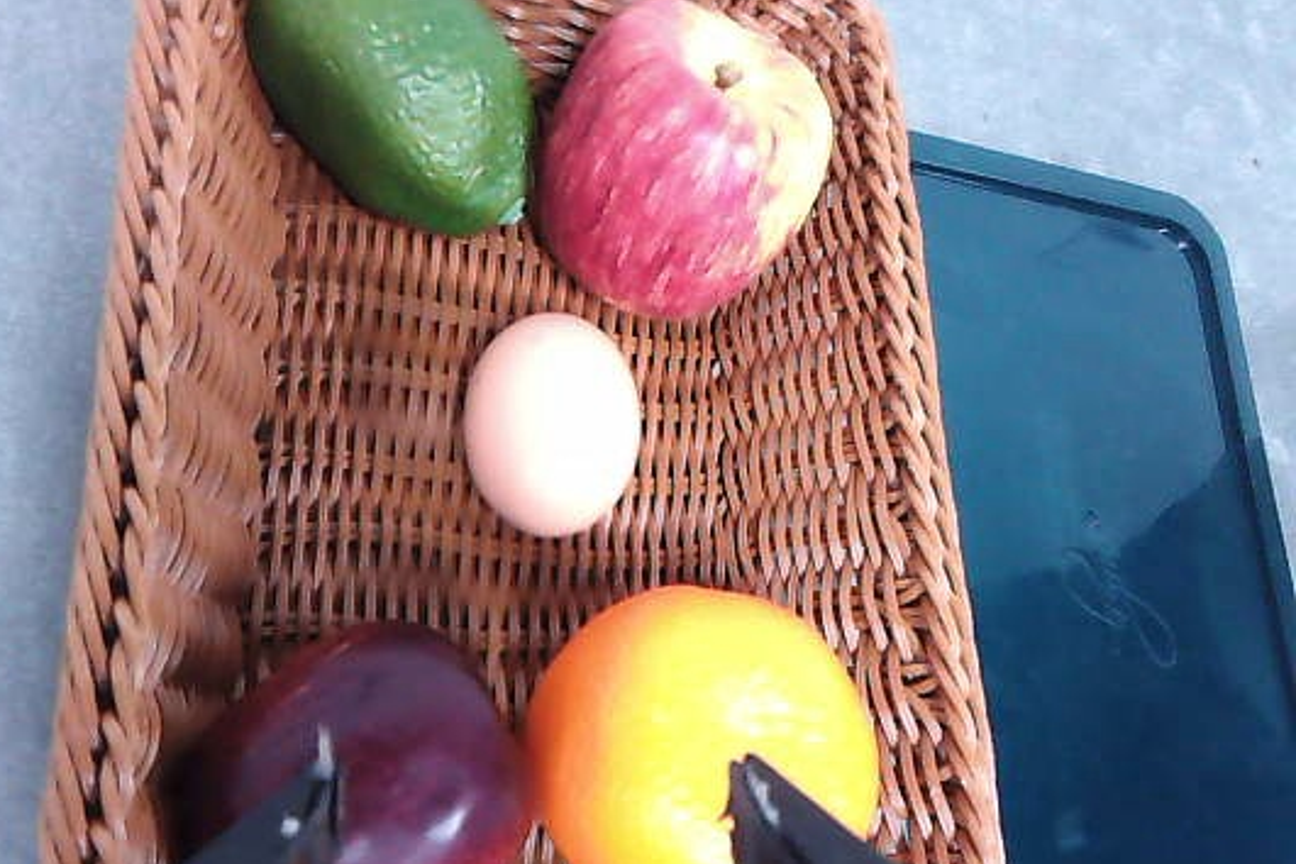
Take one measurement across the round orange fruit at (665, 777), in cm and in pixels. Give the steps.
Physical size: about 7.3 cm
Edge pixels: (567, 858), (826, 646)
Size in the image = sqrt((826 - 567)^2 + (858 - 646)^2) = 335 px
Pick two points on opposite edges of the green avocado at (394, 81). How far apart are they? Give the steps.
Physical size: about 5.5 cm
Edge pixels: (312, 154), (479, 7)
Size in the image = sqrt((479 - 312)^2 + (154 - 7)^2) = 222 px
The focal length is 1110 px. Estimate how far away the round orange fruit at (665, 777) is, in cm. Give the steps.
Distance from the camera = focal length * physical size / size in the image = 1110 * 7.3 / 335 = 24.2 cm
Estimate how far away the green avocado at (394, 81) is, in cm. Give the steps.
Distance from the camera = focal length * physical size / size in the image = 1110 * 5.5 / 222 = 27.5 cm
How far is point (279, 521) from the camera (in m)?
0.270
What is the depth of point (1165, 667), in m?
0.366
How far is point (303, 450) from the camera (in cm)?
27.8
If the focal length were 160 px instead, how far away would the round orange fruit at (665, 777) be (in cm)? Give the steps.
Distance from the camera = focal length * physical size / size in the image = 160 * 7.3 / 335 = 3.5 cm
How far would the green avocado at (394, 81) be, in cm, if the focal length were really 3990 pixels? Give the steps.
Distance from the camera = focal length * physical size / size in the image = 3990 * 5.5 / 222 = 98.9 cm
